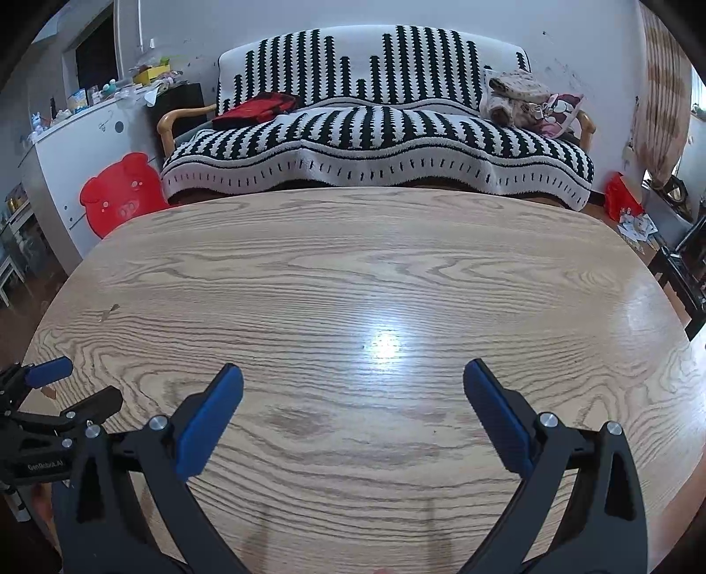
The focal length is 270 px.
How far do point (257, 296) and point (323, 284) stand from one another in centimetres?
7.1

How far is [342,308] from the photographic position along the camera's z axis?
0.26 metres

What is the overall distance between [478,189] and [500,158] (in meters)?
0.13

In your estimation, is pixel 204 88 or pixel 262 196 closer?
pixel 262 196

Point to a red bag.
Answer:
[620, 197]

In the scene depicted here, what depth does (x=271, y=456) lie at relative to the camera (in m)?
0.16

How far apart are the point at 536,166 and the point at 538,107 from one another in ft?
1.04

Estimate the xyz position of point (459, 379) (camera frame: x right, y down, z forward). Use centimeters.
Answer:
(8.4, 7.1, 19.6)

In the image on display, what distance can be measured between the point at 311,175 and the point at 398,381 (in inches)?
28.04

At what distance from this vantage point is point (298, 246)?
328 millimetres

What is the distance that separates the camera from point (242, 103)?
1.02 m

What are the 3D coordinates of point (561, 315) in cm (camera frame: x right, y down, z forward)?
(22.3, 2.8, 22.8)

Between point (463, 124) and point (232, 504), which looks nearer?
point (232, 504)

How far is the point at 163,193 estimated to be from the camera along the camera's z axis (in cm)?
82.1

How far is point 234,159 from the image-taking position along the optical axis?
2.467 feet

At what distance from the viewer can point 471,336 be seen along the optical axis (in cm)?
22.4

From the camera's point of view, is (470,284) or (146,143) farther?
(146,143)

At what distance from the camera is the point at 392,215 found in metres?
0.37
